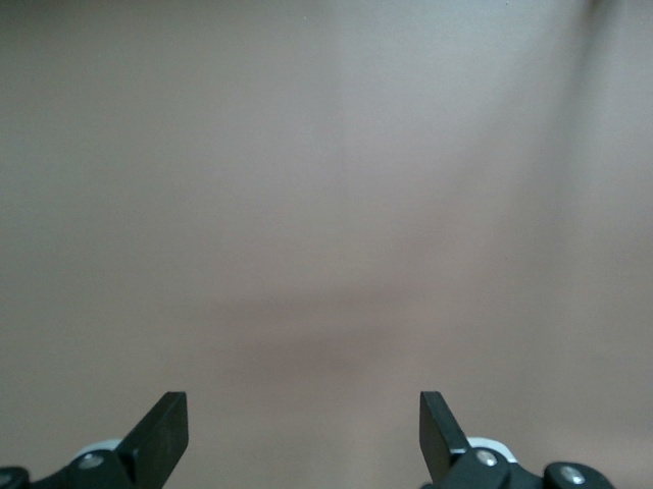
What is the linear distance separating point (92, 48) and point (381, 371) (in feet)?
2.099

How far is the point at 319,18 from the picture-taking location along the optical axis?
0.554m

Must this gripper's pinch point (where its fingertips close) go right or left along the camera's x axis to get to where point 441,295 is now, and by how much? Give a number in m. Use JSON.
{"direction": "right", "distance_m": 0.186}

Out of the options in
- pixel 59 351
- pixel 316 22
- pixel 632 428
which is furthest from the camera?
pixel 632 428

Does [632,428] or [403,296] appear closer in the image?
[403,296]

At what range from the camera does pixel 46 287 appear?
0.596 meters

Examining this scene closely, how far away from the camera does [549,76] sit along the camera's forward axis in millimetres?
576

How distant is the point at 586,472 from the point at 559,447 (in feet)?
2.363

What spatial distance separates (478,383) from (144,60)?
708 mm

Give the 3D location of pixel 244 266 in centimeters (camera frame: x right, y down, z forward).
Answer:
(-13.0, 2.7, 60.4)

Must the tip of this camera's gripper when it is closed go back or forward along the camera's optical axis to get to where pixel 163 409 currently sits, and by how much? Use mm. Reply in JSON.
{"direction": "back", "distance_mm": 32}

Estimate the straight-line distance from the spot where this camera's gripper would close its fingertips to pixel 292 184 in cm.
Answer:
45.3

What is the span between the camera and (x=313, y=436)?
64.8cm

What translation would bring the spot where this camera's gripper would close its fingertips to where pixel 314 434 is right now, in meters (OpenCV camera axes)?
(-0.014, 0.243, 0.483)

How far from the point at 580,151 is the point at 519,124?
103 mm

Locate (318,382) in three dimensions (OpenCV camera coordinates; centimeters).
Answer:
(-1.7, 21.5, 63.4)

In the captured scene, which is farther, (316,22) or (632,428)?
(632,428)

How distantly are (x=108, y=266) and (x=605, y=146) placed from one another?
30.52 inches

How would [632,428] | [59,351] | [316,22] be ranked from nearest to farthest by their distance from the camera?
1. [316,22]
2. [59,351]
3. [632,428]

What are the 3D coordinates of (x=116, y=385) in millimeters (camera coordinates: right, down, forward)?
(-338, 218, 623)

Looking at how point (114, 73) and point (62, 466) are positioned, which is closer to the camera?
point (114, 73)

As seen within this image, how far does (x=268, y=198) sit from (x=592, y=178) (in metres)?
0.494

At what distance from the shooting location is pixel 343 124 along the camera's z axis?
0.577 meters

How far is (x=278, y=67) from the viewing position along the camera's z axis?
1.844 ft

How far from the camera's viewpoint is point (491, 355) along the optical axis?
2.094 ft

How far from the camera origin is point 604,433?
2.181ft

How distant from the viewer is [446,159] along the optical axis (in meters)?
0.590
